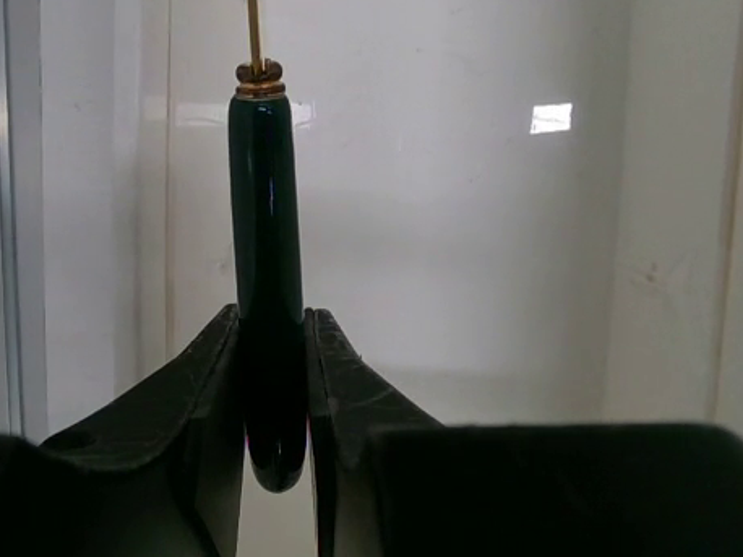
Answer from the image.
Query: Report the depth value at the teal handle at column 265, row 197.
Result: 4.2 in
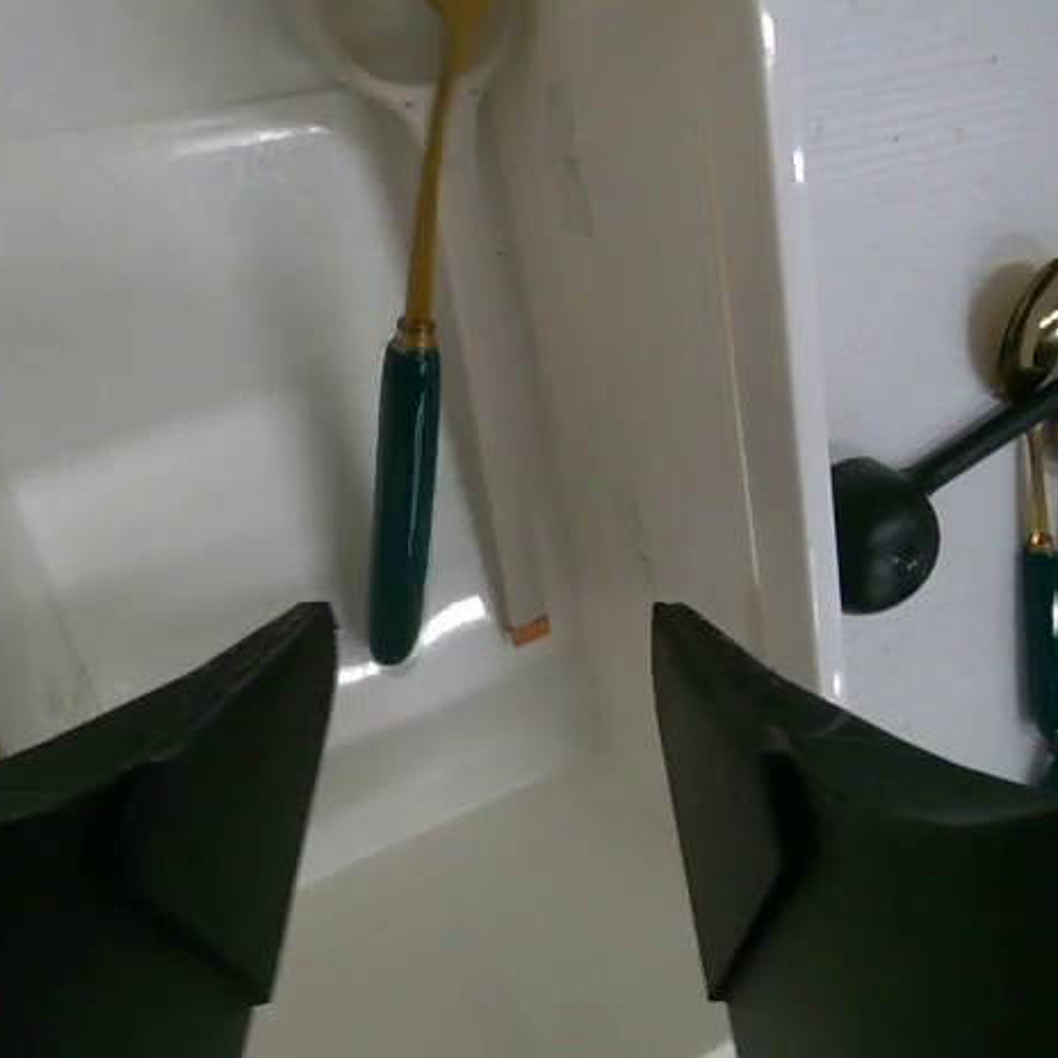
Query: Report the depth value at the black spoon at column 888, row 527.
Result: 10.2 in
